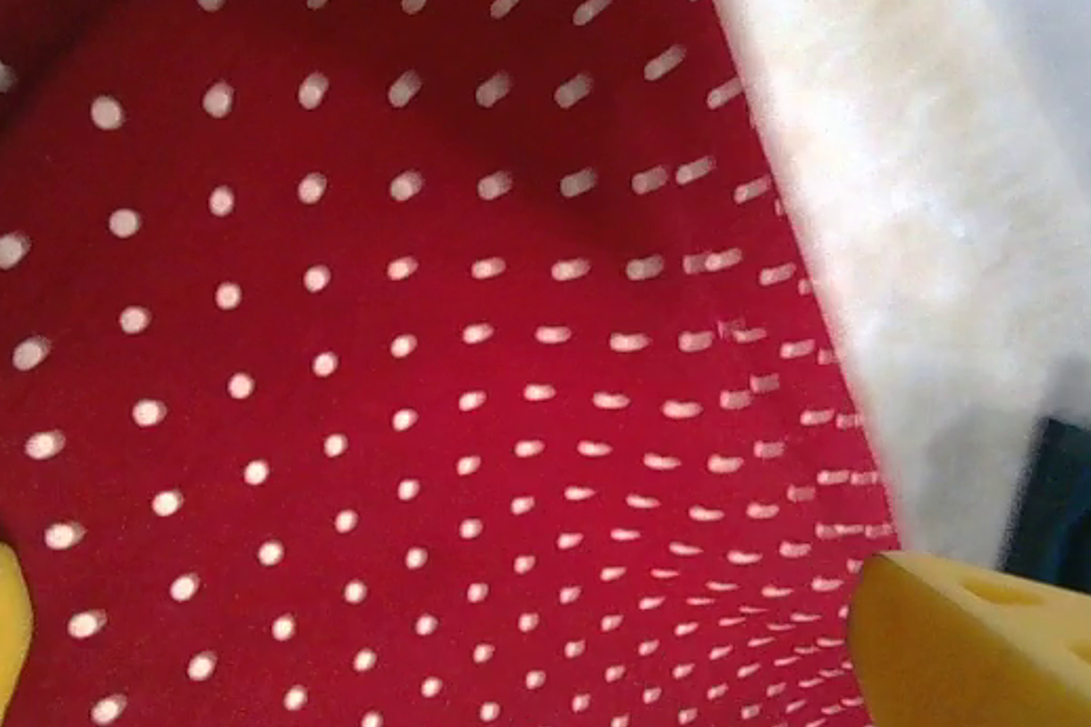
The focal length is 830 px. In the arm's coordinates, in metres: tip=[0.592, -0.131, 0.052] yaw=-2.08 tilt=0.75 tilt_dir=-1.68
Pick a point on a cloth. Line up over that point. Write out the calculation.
Cloth: at (346, 302)
Spot straight below the gripper: (309, 510)
Offset right in the picture ≈ 0.006 m
Offset up in the picture ≈ 0.028 m
Picture right, in the arm's axes = (cos(yaw), sin(yaw)) = (cos(-2.08), sin(-2.08)) = (-0.487, -0.873)
Picture up, in the arm's axes = (-sin(yaw), cos(yaw)) = (0.873, -0.487)
Move = offset right · picture right + offset up · picture up = 0.006 · (-0.487, -0.873) + 0.028 · (0.873, -0.487) = (0.022, -0.019) m
Target = tip + move = (0.592, -0.131) + (0.022, -0.019) = (0.614, -0.150) m
Distance to move = √(0.022² + (-0.019)²) = 0.029 m
Already lined up (within 0.02 m)? 0.029 ≥ 0.02, so no
